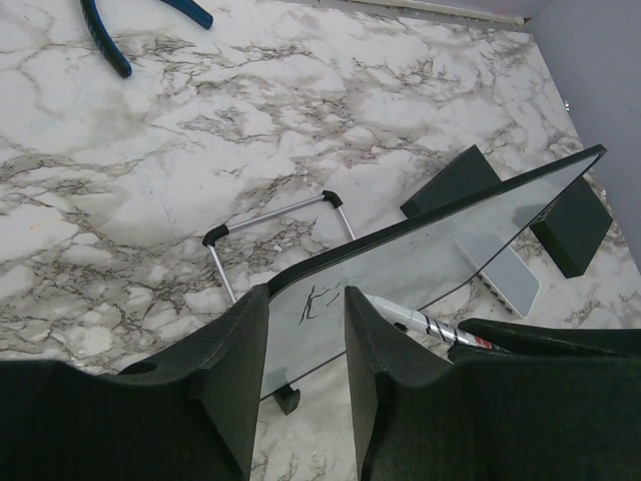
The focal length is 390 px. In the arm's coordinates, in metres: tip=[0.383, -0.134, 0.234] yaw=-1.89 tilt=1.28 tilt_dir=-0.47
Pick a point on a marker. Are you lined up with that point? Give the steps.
Marker: pixel (397, 315)
Going straight down, the gripper lands at: (288, 305)
Offset right in the picture: about 0.061 m
Offset up in the picture: about 0.002 m
Picture right, in the arm's axes = (cos(yaw), sin(yaw)) = (cos(-1.89), sin(-1.89)) = (-0.314, -0.949)
Picture up, in the arm's axes = (-sin(yaw), cos(yaw)) = (0.949, -0.314)
Move = offset right * picture right + offset up * picture up = 0.061 * (-0.314, -0.949) + 0.002 * (0.949, -0.314) = (-0.017, -0.059) m
Goal = tip + move = (0.383, -0.134) + (-0.017, -0.059) = (0.366, -0.193) m
Length of the move = sqrt((-0.017)^2 + (-0.059)^2) = 0.061 m
Lined up (within 0.02 m)? 0.061 >= 0.02, so no
